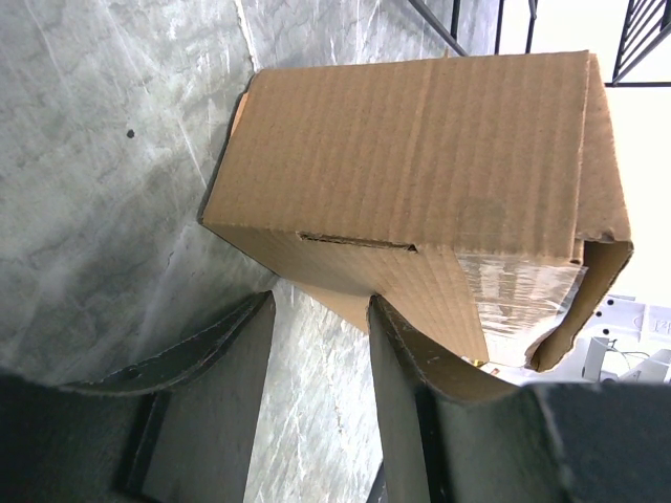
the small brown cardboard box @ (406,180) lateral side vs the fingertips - right
